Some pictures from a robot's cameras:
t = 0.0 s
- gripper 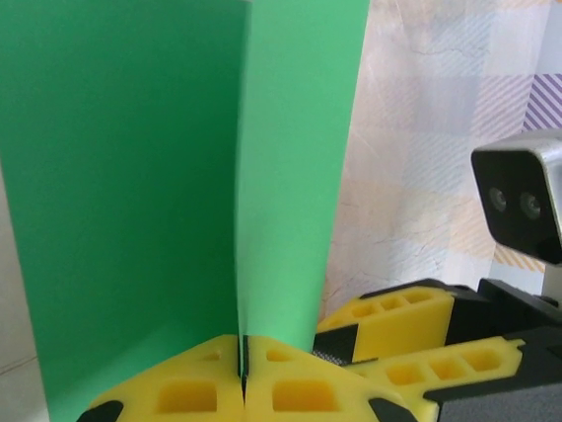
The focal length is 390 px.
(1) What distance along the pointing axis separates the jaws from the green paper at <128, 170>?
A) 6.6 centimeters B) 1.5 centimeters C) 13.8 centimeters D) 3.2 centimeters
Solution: B
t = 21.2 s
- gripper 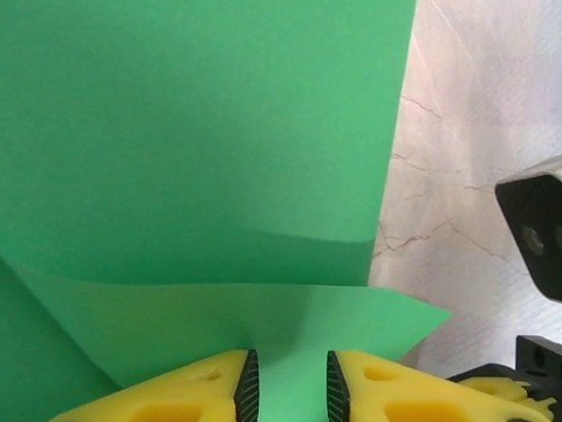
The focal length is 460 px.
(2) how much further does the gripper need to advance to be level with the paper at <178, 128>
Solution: 1.3 centimeters
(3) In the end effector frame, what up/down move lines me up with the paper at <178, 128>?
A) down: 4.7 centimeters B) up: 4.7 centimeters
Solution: B
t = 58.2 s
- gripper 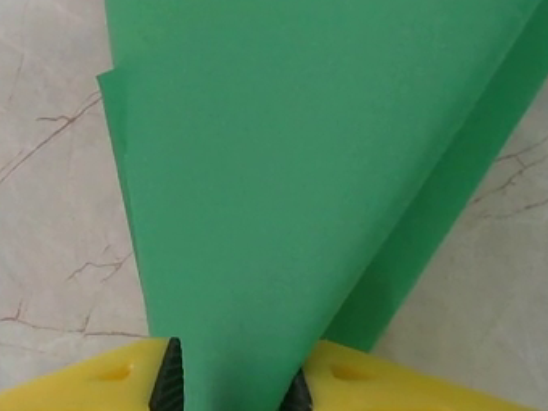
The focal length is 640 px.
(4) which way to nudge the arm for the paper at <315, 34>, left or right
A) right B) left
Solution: A
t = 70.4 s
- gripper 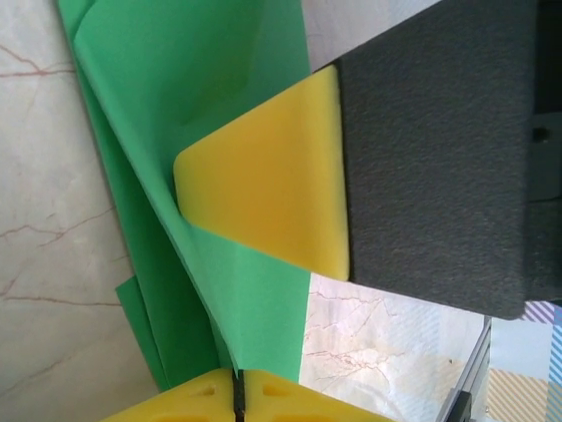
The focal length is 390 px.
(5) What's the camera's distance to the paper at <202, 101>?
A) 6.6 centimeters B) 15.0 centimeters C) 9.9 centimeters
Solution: C
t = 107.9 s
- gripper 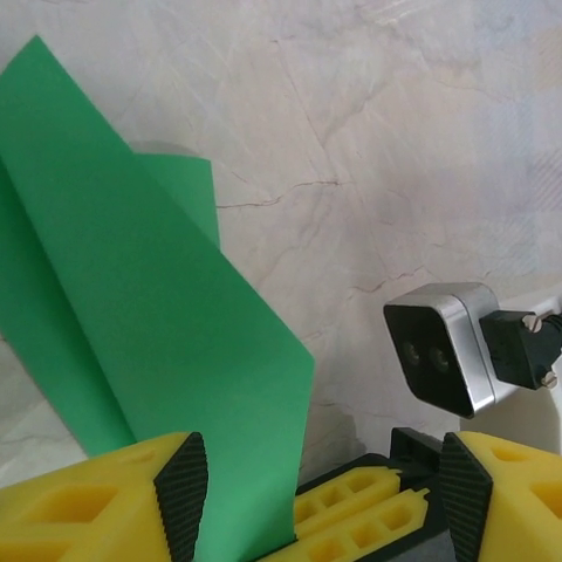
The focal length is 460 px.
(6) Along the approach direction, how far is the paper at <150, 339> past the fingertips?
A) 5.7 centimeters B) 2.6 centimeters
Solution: B
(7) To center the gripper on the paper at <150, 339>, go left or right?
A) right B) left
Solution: B
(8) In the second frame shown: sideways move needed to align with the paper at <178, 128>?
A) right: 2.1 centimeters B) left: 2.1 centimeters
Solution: B
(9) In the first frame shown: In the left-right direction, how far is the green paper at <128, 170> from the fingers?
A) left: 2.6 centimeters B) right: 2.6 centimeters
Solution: A
